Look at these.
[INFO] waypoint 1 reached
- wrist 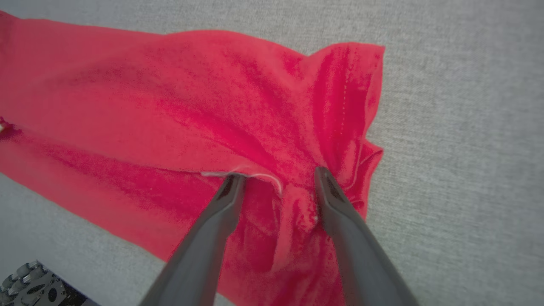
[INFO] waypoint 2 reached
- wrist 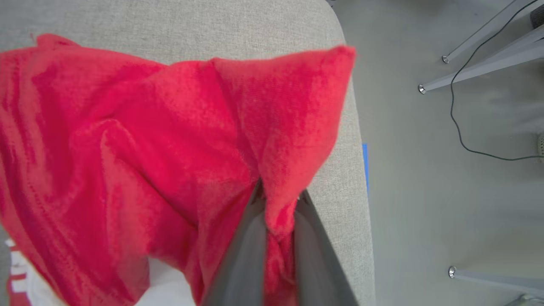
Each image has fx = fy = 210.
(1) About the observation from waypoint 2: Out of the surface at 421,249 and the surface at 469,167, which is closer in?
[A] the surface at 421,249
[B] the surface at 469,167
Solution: A
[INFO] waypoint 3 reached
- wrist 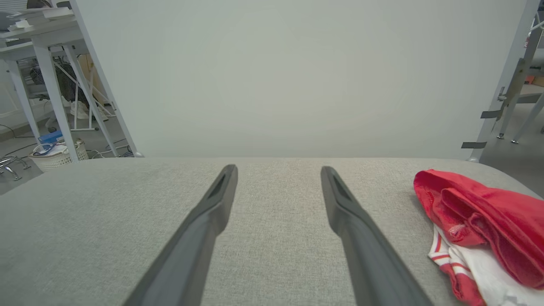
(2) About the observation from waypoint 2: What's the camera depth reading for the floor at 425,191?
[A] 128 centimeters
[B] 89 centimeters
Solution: B
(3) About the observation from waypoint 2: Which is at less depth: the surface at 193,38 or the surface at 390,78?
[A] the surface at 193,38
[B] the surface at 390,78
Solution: A
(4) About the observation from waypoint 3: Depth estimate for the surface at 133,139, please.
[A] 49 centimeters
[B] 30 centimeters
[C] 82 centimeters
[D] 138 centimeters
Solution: C
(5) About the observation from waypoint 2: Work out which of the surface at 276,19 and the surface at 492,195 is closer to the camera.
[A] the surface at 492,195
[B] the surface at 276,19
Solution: B
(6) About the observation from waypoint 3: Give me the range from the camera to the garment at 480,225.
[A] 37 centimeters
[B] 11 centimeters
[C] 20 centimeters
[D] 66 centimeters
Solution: C
